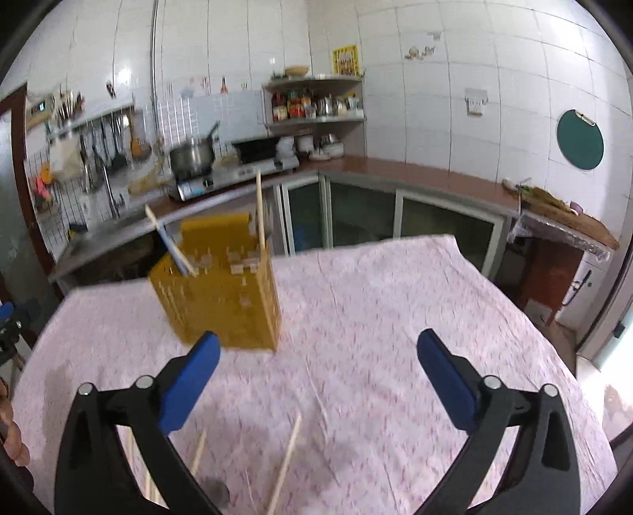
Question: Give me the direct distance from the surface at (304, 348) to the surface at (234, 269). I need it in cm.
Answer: 14.7 cm.

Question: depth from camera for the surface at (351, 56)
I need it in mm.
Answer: 1367 mm.

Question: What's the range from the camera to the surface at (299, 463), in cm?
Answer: 18.0 cm.

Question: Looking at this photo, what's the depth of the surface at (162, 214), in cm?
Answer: 89.8 cm.

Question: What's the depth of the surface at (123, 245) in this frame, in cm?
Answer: 81.0 cm.

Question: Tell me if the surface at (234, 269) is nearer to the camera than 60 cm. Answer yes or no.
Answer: Yes.

